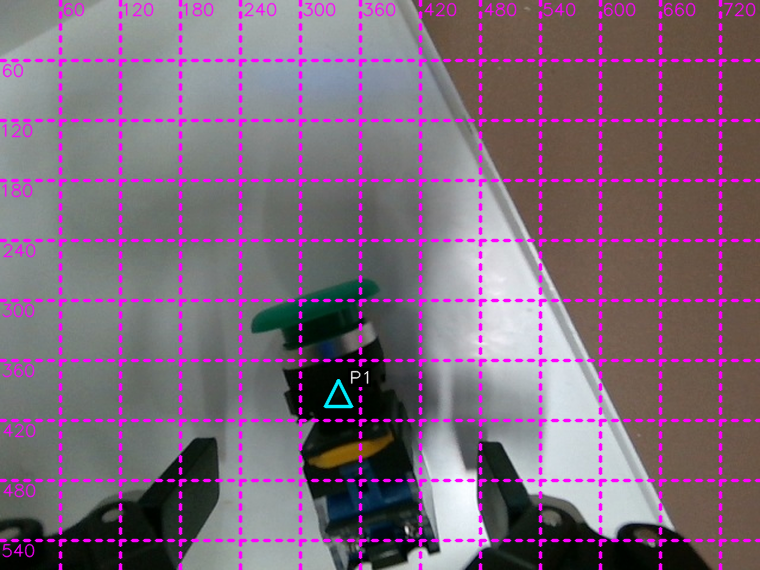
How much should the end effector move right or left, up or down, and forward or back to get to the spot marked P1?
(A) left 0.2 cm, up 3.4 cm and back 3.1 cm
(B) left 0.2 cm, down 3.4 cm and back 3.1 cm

(A)

